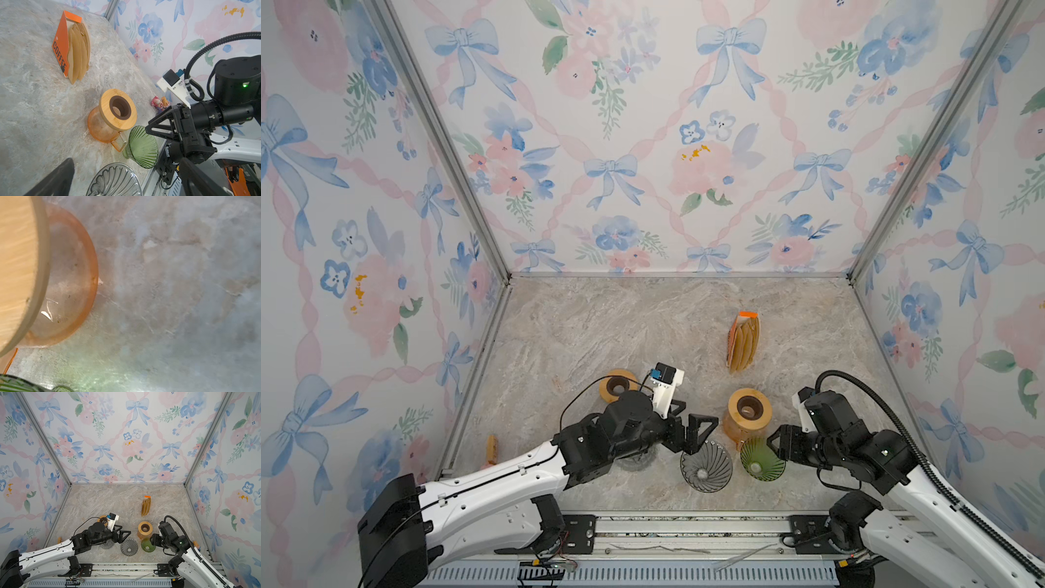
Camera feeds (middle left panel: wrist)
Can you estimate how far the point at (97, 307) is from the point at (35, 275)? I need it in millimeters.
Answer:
I'd say 100 mm.
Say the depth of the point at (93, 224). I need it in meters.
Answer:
The camera is 0.175 m from the point at (93, 224).
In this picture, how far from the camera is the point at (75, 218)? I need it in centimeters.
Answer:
The point at (75, 218) sits about 17.7 cm away.
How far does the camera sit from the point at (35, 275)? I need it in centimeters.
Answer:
Its depth is about 7.6 cm.
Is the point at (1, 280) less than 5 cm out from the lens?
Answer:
no
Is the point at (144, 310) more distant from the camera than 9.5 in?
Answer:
no
